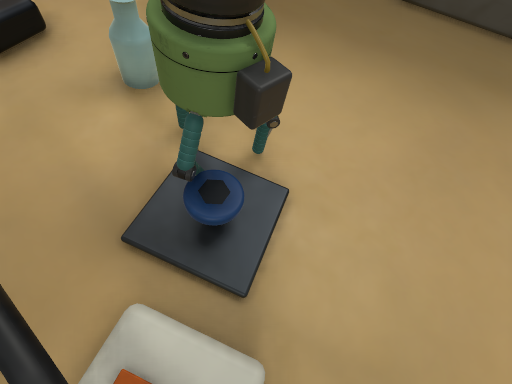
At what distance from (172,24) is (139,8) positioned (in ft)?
1.277

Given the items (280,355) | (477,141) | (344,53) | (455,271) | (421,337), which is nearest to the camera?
(280,355)

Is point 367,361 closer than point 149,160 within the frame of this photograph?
Yes

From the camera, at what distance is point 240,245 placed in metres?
0.243

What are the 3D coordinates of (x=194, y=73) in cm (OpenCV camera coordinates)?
(-3.8, -7.3, 16.1)

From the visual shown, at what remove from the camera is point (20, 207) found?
23.8cm

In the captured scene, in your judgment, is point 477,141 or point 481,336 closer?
point 481,336

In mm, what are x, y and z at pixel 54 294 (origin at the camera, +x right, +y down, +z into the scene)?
(-160, 81, 207)

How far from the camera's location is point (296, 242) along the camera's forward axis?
26.2 centimetres

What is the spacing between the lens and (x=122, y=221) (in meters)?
0.246

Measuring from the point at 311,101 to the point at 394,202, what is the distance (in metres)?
0.182

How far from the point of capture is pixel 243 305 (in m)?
0.224

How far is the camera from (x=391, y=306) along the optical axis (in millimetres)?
242

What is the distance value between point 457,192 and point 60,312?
43.5 centimetres

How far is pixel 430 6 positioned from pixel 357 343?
2.513 feet

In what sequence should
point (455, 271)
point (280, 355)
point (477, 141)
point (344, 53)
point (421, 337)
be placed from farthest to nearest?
point (344, 53)
point (477, 141)
point (455, 271)
point (421, 337)
point (280, 355)

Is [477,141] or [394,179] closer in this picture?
[394,179]

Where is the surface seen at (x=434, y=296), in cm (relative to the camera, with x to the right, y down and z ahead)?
(17.3, 10.1, 25.4)

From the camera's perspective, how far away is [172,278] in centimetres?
22.6

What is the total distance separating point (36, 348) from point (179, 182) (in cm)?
17.1

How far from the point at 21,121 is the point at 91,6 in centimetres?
26.2

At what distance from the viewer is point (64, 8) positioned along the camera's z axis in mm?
410

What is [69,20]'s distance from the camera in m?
0.395
